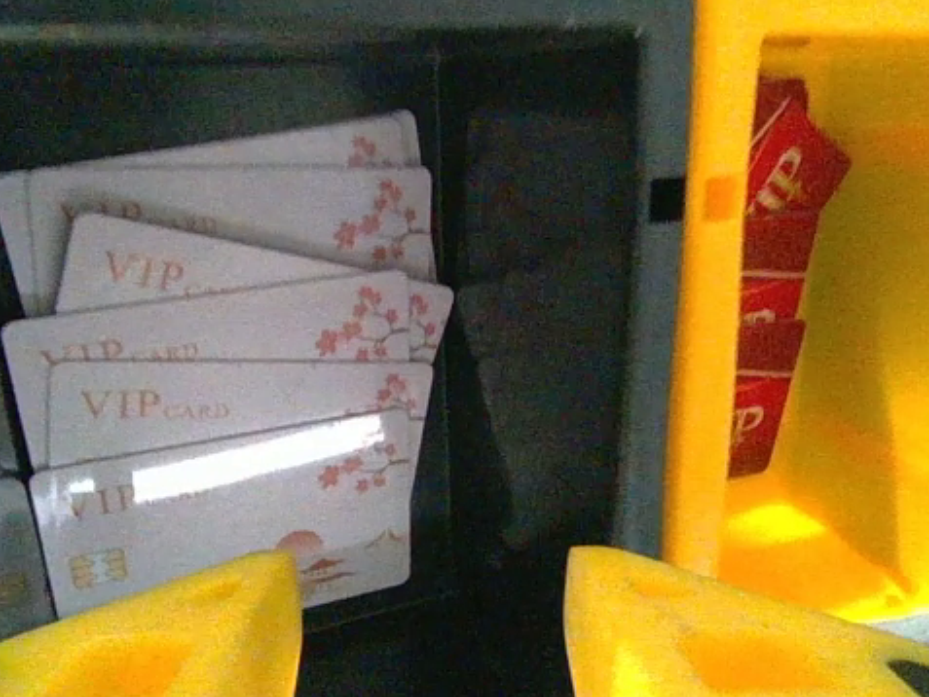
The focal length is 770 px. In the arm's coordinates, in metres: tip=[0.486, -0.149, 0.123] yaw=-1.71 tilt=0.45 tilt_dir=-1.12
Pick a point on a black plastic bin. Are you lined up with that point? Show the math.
Black plastic bin: pixel (649, 220)
Spot straight below the gripper: (279, 375)
Gap right in the image ≈ 0.044 m
Gap up in the image ≈ 0.040 m
Image right, in the arm's axes = (cos(yaw), sin(yaw)) = (cos(-1.71), sin(-1.71)) = (-0.139, -0.990)
Image up, in the arm's axes = (-sin(yaw), cos(yaw)) = (0.990, -0.139)
Move = gap right * image right + gap up * image up = 0.044 * (-0.139, -0.990) + 0.040 * (0.990, -0.139) = (0.033, -0.049) m
Target = tip + move = (0.486, -0.149) + (0.033, -0.049) = (0.519, -0.198) m
Distance to move = sqrt(0.033^2 + (-0.049)^2) = 0.059 m
Lined up (within 0.02 m)? 0.059 >= 0.02, so no
